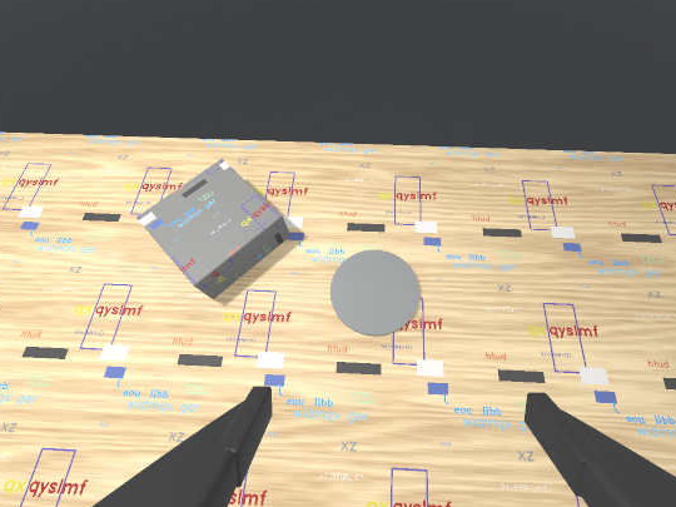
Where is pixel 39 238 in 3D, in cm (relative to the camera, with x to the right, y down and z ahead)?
(-33.1, -1.6, 40.2)

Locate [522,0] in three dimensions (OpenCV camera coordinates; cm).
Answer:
(96.0, -130.4, 168.8)

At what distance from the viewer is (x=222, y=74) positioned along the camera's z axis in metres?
1.588

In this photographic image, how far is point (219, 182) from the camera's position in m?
0.363

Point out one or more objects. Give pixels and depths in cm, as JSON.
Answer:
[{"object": "coaster", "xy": [374, 292], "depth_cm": 33.9}, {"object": "box", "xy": [215, 228], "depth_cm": 33.9}]

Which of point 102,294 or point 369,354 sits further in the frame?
point 102,294

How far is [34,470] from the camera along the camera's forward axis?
30.2cm

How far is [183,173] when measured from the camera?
427mm

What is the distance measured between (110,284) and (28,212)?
0.152 meters

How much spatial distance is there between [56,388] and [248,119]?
52.26 inches

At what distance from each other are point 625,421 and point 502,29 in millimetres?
1903

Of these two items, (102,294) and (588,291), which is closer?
(588,291)

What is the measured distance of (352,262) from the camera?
355mm

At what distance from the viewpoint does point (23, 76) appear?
1662 millimetres

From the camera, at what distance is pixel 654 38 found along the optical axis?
4.959 ft

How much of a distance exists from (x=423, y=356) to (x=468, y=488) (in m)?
0.111

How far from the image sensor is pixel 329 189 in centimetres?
40.2
